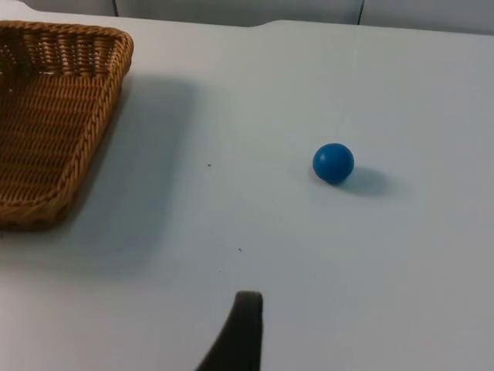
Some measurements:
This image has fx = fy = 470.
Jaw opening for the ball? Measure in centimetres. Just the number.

4.4

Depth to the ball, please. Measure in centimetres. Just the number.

49.0

